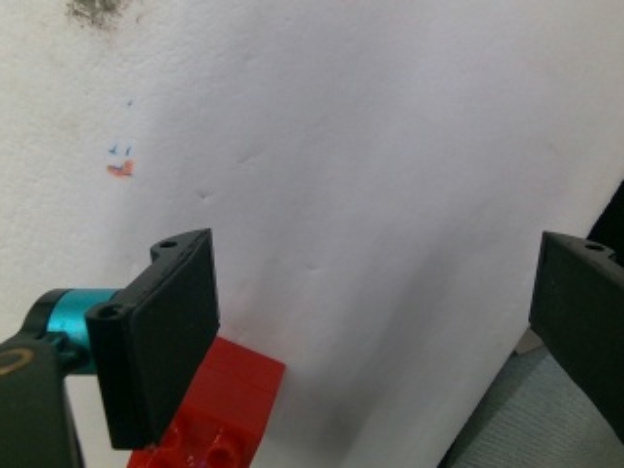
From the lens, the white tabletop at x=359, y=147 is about 13 cm away.
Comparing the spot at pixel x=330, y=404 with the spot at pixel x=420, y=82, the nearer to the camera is the spot at pixel x=420, y=82.
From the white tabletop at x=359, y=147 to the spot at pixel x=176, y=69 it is 6 cm.
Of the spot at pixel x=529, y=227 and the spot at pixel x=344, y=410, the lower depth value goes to the spot at pixel x=529, y=227.
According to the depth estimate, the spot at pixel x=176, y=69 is 13 cm from the camera.
